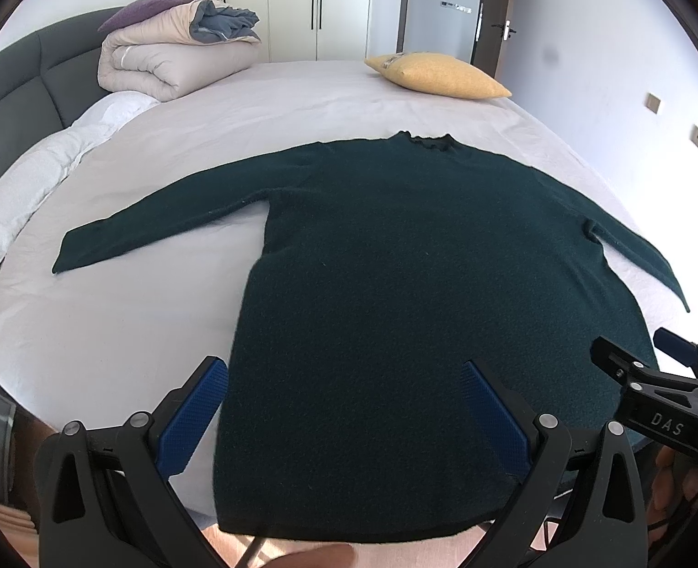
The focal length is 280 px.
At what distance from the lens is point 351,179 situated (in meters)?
0.48

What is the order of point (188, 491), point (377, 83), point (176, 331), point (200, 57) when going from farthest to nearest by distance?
point (377, 83) → point (200, 57) → point (176, 331) → point (188, 491)

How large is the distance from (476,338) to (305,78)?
1.34 metres

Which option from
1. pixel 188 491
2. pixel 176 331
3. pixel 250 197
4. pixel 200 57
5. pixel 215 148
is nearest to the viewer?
pixel 188 491

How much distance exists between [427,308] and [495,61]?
115.43 inches

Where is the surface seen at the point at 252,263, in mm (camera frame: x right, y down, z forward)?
(-131, -27, 370)

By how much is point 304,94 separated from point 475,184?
766mm

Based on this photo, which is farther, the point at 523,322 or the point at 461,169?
the point at 461,169

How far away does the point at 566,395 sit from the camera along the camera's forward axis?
0.817ft

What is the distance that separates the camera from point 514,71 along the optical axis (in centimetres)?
169.7

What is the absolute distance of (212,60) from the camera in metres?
0.86

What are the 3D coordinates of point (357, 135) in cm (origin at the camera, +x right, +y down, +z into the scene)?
(2.3, -36.7, 63.7)

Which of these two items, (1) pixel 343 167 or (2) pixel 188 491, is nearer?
(2) pixel 188 491

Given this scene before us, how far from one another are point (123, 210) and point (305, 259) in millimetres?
415

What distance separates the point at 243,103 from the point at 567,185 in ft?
3.62

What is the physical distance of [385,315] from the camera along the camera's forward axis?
316 millimetres

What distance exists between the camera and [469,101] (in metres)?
0.97

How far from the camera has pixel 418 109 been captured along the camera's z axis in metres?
0.81

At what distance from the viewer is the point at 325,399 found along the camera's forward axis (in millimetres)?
254

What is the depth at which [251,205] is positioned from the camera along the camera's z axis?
44.7cm

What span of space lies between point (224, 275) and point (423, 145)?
520mm

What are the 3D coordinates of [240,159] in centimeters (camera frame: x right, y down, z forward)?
(-24.0, -27.4, 55.1)

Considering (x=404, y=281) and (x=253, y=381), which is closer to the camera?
(x=253, y=381)
